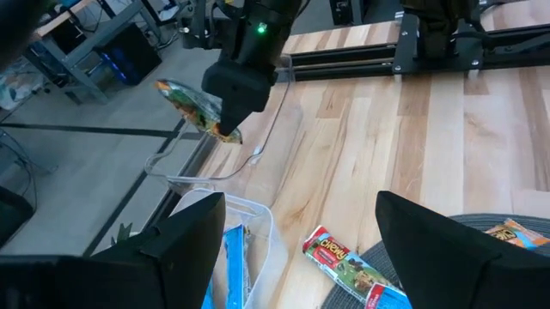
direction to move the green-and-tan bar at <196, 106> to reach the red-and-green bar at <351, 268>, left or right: right
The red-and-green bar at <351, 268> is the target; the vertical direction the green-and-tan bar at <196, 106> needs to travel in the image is down.
